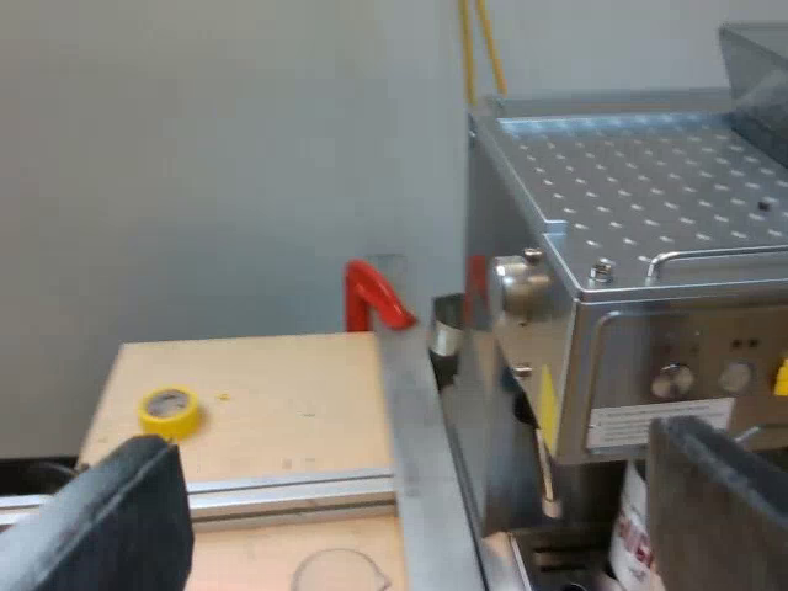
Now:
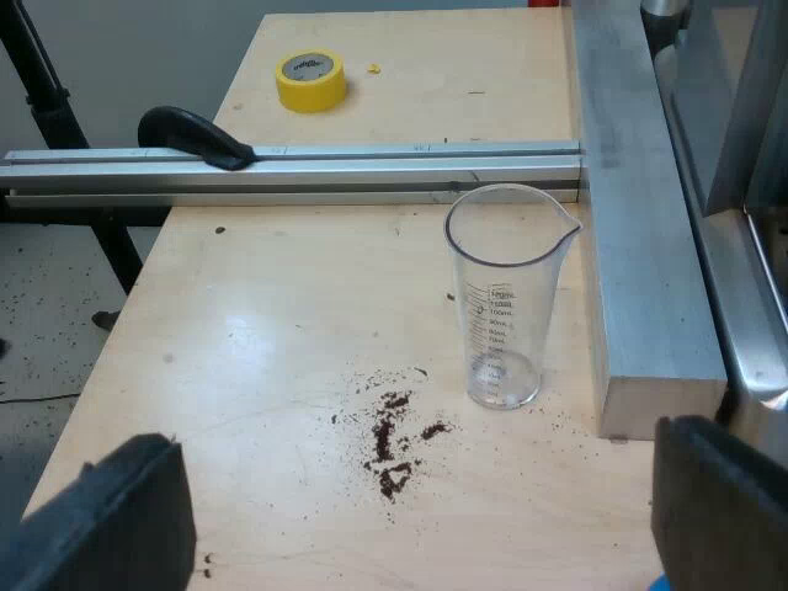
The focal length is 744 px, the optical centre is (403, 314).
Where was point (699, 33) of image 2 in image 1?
[465, 397]
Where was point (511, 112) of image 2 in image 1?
[338, 432]
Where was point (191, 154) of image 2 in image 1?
hidden
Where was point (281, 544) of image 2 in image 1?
out of view
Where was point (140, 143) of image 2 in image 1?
[18, 491]
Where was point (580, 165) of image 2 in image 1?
[393, 489]
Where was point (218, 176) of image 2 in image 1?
hidden
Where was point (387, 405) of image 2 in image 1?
out of view
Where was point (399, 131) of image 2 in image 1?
[248, 455]
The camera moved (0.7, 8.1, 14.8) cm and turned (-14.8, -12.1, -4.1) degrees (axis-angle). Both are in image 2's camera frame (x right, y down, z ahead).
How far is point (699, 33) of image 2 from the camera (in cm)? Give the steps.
In image 1: (465, 397)
Lens distortion: small
Without the rotation = (465, 397) rotated by (14.8, 12.1, 4.1) degrees = (630, 213)
Disparity in y = 213 − 33 = 180 px
Pixels from centre = 213 − 314 = -101 px
Depth = (focal length × move down − pixels from centre × move ahead) ÷ disparity = (744 × 8.1 − (-101) × 14.8) ÷ 180 = (6026.4 − (-1494.8)) ÷ 180 = 7521.2 ÷ 180 = 41.8 cm
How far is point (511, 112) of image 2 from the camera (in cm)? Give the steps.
In image 1: (338, 432)
Lens distortion: small
Without the rotation = (338, 432) rotated by (14.8, 12.1, 4.1) degrees = (495, 239)
Disparity in y = 239 − 112 = 127 px
Pixels from centre = 239 − 314 = -75 px
Depth = (focal length × move down − pixels from centre × move ahead) ÷ disparity = (744 × 8.1 − (-75) × 14.8) ÷ 127 = (6026.4 − (-1110)) ÷ 127 = 7136.4 ÷ 127 = 56.2 cm
